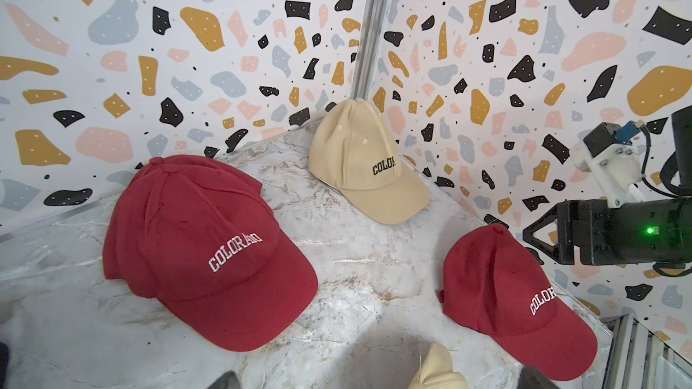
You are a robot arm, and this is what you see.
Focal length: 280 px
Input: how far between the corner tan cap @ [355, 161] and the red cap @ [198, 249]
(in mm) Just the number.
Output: 285
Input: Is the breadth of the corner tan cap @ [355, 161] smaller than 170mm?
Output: Yes
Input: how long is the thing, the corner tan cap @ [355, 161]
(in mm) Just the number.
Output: 229
